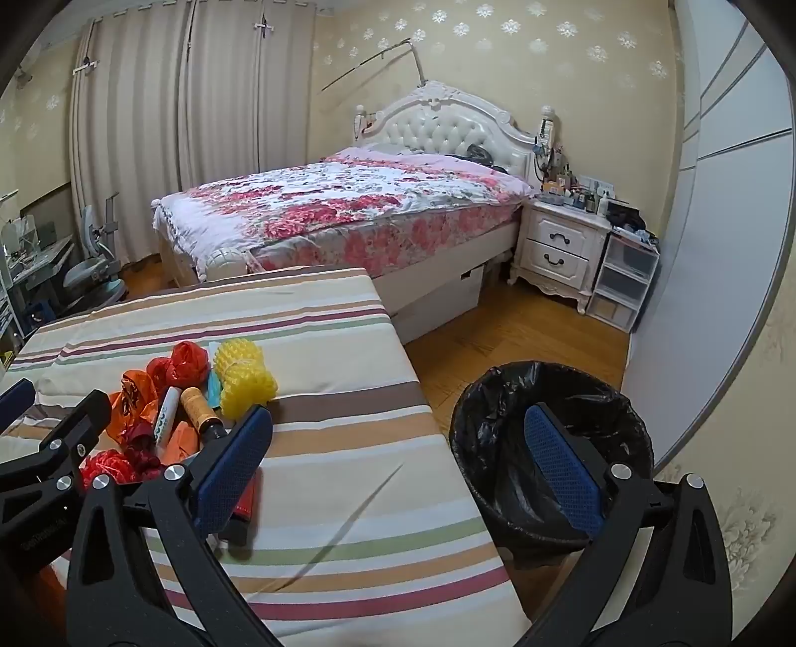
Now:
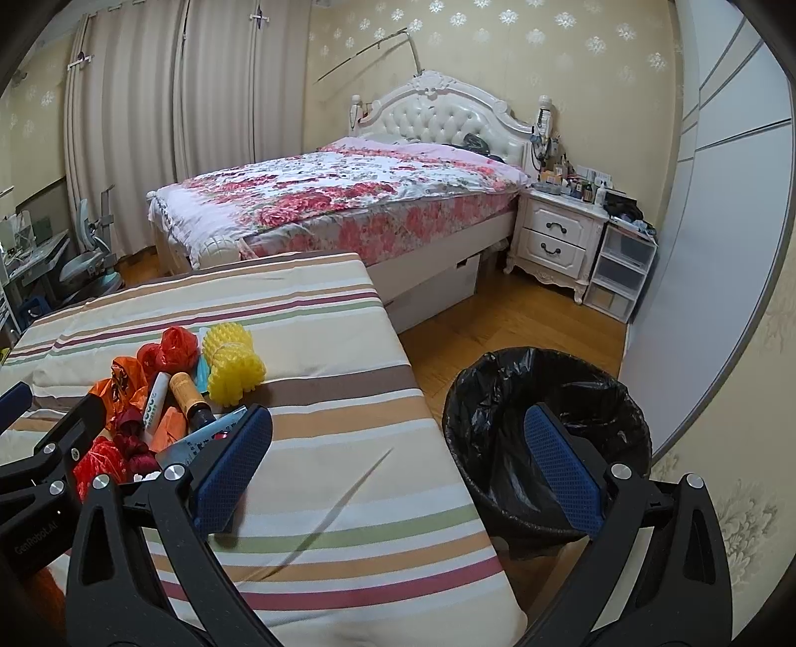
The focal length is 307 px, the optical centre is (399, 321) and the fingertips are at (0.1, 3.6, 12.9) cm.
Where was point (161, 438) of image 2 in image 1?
[173, 452]
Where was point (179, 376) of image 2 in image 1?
[190, 391]
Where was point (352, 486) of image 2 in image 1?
[364, 501]
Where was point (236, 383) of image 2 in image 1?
[248, 399]
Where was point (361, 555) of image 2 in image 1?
[372, 566]
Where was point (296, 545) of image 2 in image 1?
[309, 557]
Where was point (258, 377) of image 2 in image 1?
[270, 394]
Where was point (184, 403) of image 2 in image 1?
[196, 418]
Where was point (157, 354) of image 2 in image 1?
[167, 368]
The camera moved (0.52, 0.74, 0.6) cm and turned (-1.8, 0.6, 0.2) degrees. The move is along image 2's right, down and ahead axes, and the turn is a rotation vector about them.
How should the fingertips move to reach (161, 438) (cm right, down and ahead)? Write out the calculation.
In image 1: (173, 452)
Lens distortion: too large to triangulate
Depth by eye ≈ 17.1 cm
Right of the camera ≈ -18.4 cm
Down from the camera ≈ 9.1 cm
Offset = (right, down, depth) − fingertips = (-18.4, 9.1, 17.1) − (0.1, 3.6, 12.9) = (-18.5, 5.5, 4.2) cm
Between the fingers? no
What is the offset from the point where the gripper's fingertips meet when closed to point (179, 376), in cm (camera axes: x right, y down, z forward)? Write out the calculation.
In image 1: (190, 391)
Lens distortion: too large to triangulate
Depth by eye ≈ 21.5 cm
Right of the camera ≈ -19.2 cm
Down from the camera ≈ 4.8 cm
Offset = (right, down, depth) − fingertips = (-19.2, 4.8, 21.5) − (0.1, 3.6, 12.9) = (-19.3, 1.2, 8.6) cm
Between the fingers? no
